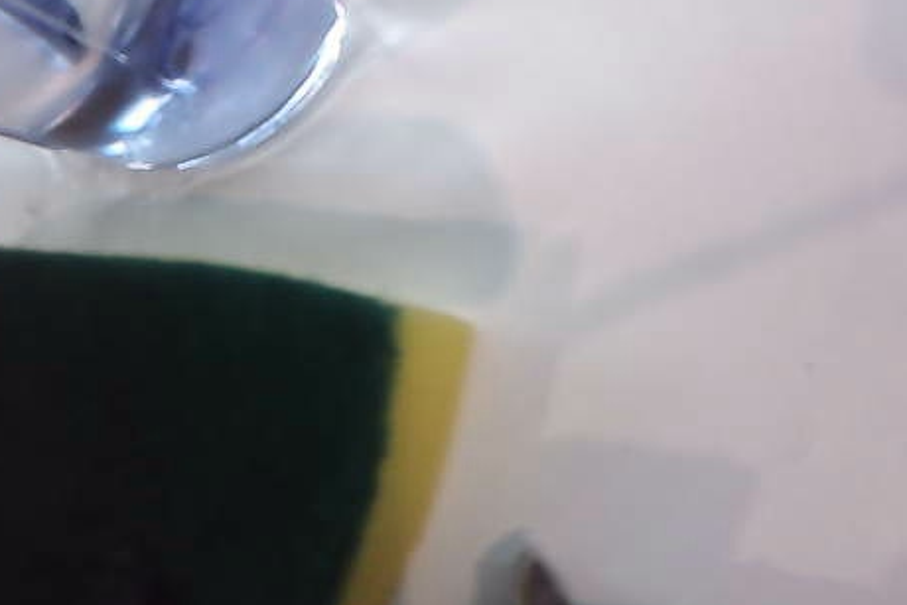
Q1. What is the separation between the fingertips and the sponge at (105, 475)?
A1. Estimated at 0.029 m.

